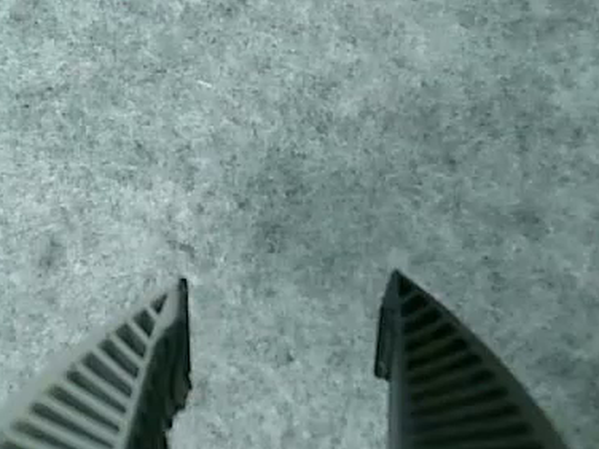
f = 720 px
Of the surface at (93,67) and the surface at (411,416), the shallower in depth is the surface at (411,416).
The actual distance between the surface at (80,406) and the surface at (561,233) is close to 11 centimeters.
Of the surface at (80,406) and the surface at (567,245), the lower depth value goes to the surface at (80,406).
The surface at (104,421) sits 9 centimeters from the camera.
The camera sees the surface at (301,446) at a depth of 16 centimeters.
The surface at (561,233) sits 16 centimeters from the camera.
